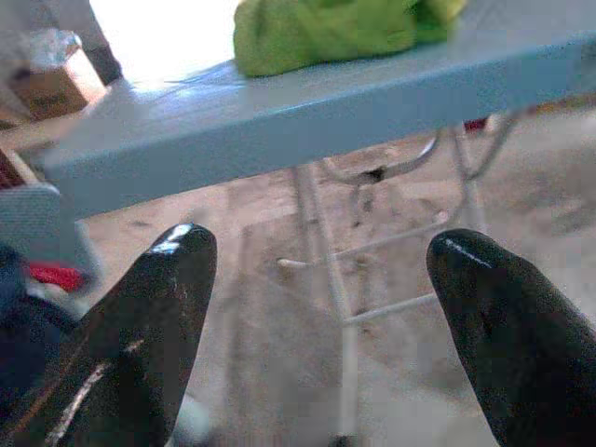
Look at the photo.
Estimate how far from the lens the spot at pixel (178,233) is.
=> 0.089 m
What distance separates the spot at pixel (209,181) from the camera?
=> 0.263 m
What is the true 3D distance from the spot at pixel (88,155) to the spot at pixel (209,181)?
=> 0.077 m
